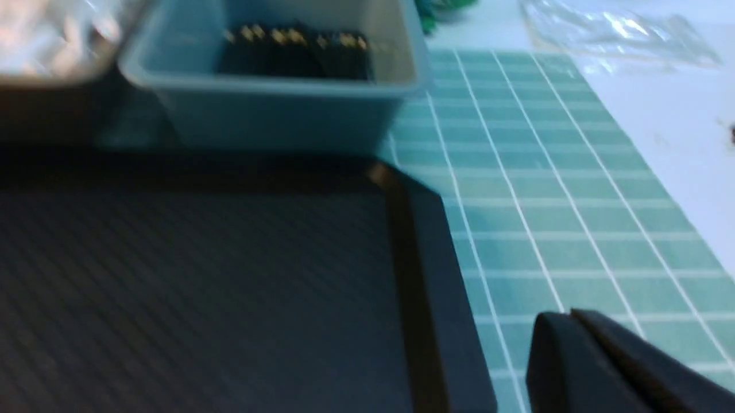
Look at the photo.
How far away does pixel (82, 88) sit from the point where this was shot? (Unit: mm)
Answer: About 370 mm.
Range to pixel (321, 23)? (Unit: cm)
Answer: Maybe 62.3 cm.
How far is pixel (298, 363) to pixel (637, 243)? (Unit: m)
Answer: Roughly 0.283 m in a straight line.
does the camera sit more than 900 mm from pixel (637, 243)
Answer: nope
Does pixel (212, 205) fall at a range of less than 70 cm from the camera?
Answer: yep
